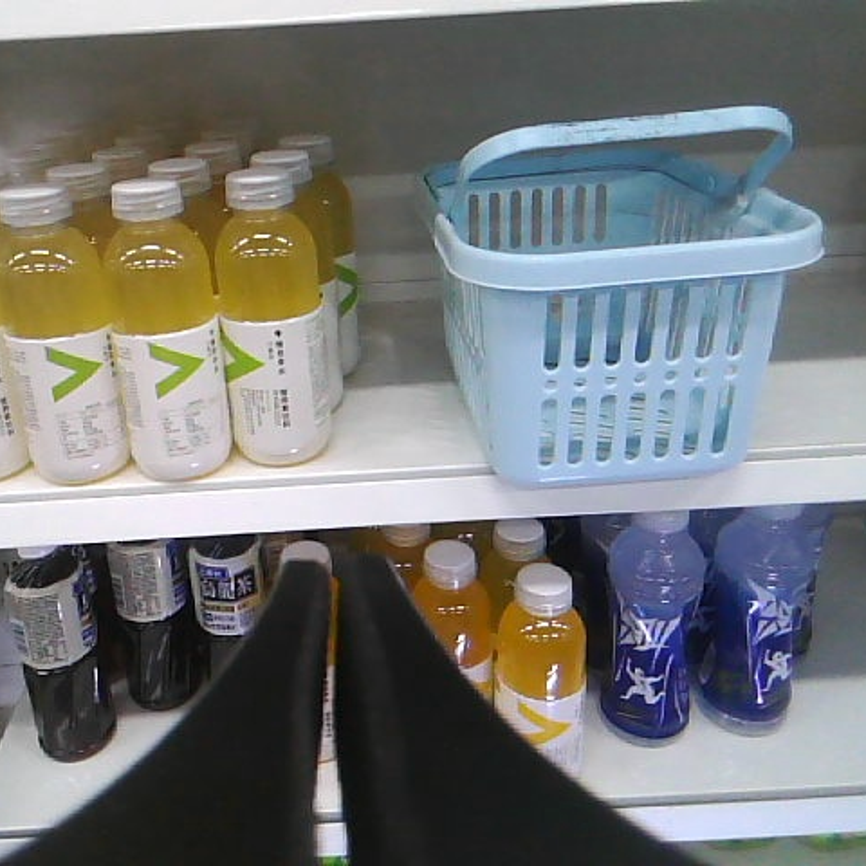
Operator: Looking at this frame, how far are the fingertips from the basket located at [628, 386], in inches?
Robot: 16.2
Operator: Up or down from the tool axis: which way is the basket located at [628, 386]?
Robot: down
